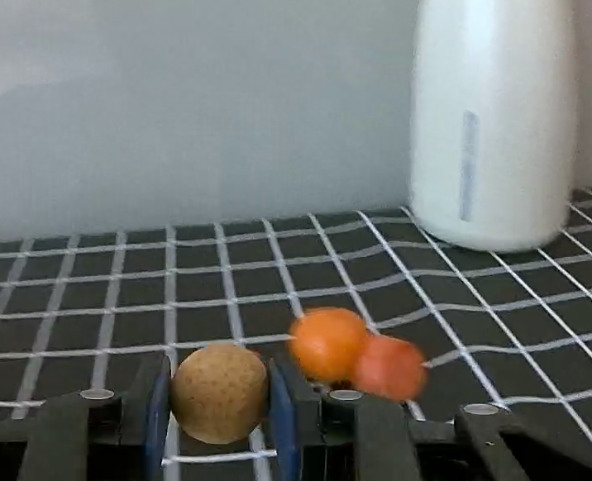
(1) i need the depth for the speckled skin located at 219,393
Give it in centimetres. Answer in JSON.
Solution: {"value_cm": 12.1}
(2) depth from camera for the point at 460,166
Give it in centimetres. Answer in JSON.
Solution: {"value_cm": 41.0}
(3) Would you say the point at 410,473 sits under 10 cm away from the camera? Answer in JSON.
Solution: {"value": true}
(4) What is the depth value of the round orange citrus fruit located at 327,341? Give it in centimetres. Answer in JSON.
Solution: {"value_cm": 28.7}
(5) Estimate depth: the point at 78,463. Give it in centimetres. Answer in JSON.
Solution: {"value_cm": 7.8}
(6) What's the depth of the point at 513,325 in this frame? Give it in centimetres. Answer in JSON.
Solution: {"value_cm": 34.4}
(7) What depth would a depth sensor at the camera report for the point at 509,191? Give it in centimetres. Answer in JSON.
Solution: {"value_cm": 40.6}
